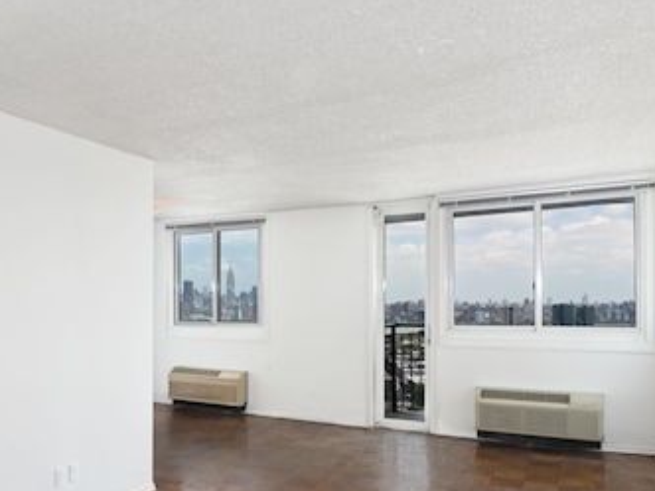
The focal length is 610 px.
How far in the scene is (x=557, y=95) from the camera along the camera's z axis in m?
3.03

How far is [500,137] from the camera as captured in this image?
12.6 ft

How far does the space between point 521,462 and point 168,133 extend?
12.4 ft

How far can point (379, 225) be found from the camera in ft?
21.3

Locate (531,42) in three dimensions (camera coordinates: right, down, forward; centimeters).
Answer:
(78, -78, 237)

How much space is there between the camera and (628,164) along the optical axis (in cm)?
484

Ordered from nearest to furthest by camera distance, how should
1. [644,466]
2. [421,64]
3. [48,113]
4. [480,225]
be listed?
[421,64] < [48,113] < [644,466] < [480,225]

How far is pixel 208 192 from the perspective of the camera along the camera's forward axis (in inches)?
227

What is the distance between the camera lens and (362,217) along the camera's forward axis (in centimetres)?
647

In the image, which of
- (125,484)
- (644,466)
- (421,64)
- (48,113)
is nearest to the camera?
(421,64)

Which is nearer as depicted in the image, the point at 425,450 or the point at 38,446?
the point at 38,446

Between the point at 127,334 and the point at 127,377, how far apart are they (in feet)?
0.94

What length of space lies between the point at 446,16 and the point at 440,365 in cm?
438

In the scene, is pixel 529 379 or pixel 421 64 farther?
pixel 529 379

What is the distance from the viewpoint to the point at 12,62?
2.44 m

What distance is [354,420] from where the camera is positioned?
21.0 ft

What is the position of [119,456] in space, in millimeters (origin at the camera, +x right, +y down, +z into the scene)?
(-1358, 1369, 3875)

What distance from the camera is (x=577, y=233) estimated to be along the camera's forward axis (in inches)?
223

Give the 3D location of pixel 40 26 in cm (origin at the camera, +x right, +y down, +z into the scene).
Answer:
(-105, -80, 212)

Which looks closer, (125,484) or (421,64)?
(421,64)

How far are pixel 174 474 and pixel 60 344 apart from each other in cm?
164

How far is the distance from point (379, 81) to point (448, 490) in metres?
2.93

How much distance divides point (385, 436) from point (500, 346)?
138cm
